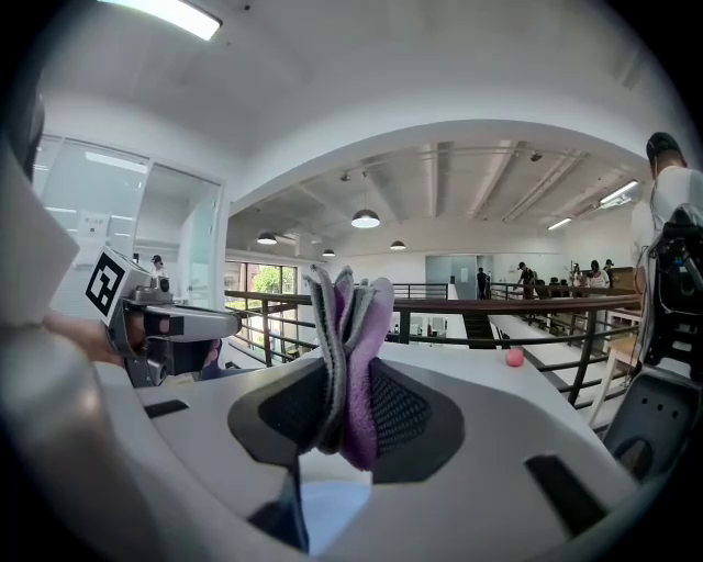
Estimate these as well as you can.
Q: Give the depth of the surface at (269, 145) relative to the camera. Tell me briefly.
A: The camera is 5.3 feet from the surface at (269, 145).
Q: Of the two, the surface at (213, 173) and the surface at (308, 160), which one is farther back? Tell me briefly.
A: The surface at (213, 173) is further away.
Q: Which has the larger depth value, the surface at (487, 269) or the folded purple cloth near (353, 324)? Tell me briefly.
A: My answer is the surface at (487, 269).
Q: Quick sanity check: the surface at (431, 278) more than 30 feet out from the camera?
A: No
